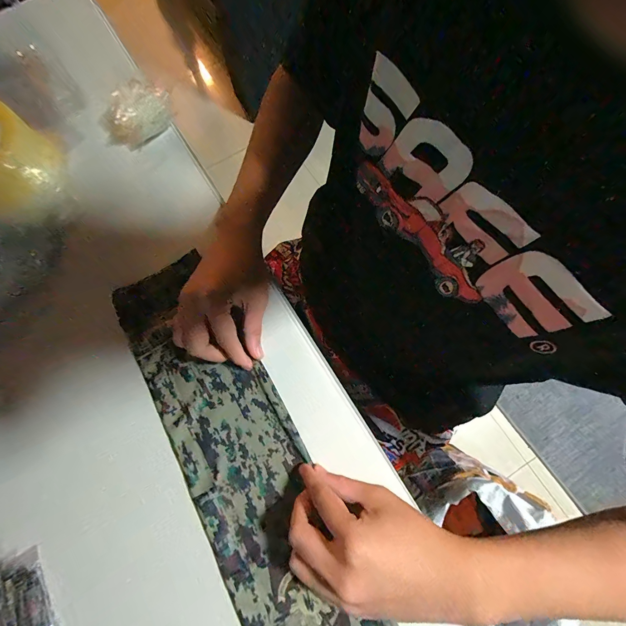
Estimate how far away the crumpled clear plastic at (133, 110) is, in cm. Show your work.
Endpoints: (134, 77), (134, 150)
Physical size ≈ 9.2 cm
Size in pixels = 150 - 77 = 73 px
Focal length ≈ 320 px
Depth = focal length × physical size / size in pixels = 320 × 9.2 / 73 = 40.3 cm
